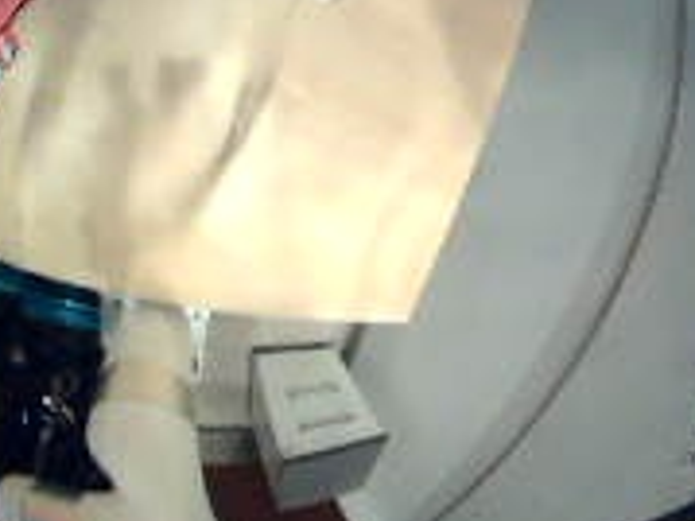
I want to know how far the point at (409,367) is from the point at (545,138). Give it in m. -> 0.900
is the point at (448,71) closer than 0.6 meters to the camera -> Yes
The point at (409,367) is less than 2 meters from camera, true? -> Yes
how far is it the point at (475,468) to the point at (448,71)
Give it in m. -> 1.060
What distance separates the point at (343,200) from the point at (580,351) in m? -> 0.685
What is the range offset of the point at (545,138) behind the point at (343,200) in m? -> 0.325
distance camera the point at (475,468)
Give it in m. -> 0.778
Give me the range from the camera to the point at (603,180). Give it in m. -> 0.520
